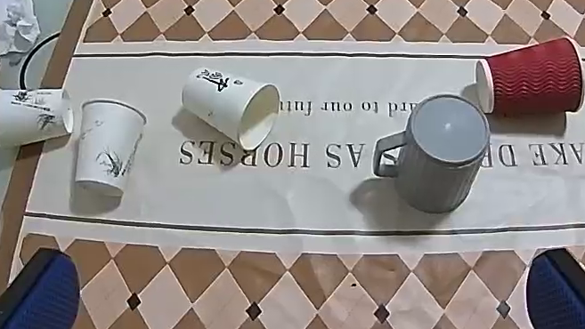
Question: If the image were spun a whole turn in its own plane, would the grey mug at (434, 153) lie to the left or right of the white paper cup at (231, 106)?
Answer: right

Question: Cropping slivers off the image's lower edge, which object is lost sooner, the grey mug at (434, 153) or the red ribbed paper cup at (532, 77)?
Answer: the grey mug

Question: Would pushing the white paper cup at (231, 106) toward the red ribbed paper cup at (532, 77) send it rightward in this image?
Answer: yes

